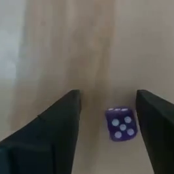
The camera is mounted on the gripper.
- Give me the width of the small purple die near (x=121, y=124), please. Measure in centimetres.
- 1.4 centimeters
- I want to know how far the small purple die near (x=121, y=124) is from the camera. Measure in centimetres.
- 10.3 centimeters
